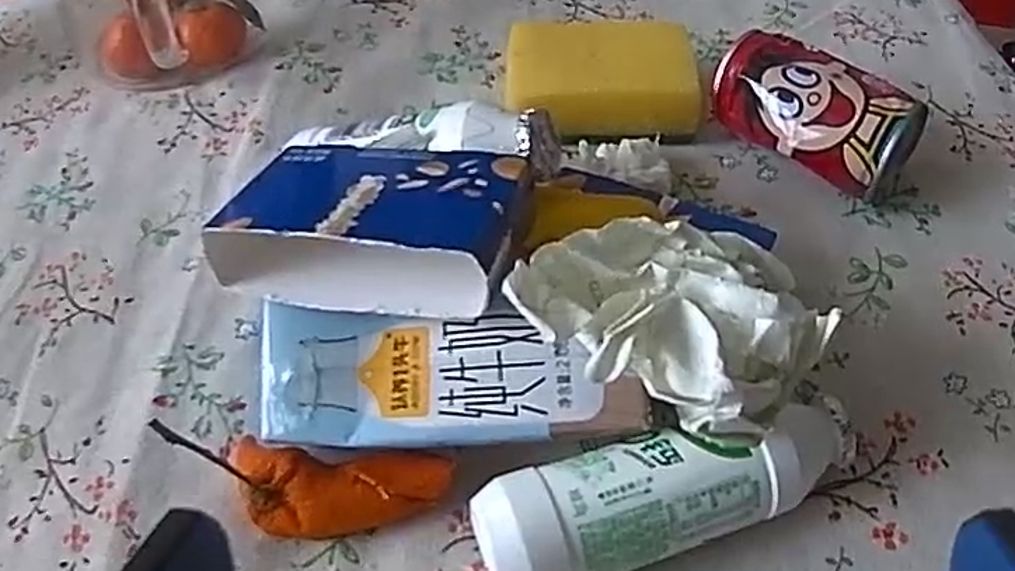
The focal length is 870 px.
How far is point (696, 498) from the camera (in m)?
0.23
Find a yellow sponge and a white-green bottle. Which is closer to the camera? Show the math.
Yellow sponge: pixel (604, 77), depth ≈ 37.2 cm
White-green bottle: pixel (649, 498), depth ≈ 23.2 cm
Comparison: 23.2 < 37.2
Answer: white-green bottle
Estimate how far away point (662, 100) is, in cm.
36.9
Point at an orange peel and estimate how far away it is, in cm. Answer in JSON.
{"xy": [338, 483], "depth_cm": 25.0}
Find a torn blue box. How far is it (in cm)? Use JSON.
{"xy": [369, 225], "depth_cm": 23.6}
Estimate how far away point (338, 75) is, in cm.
41.3
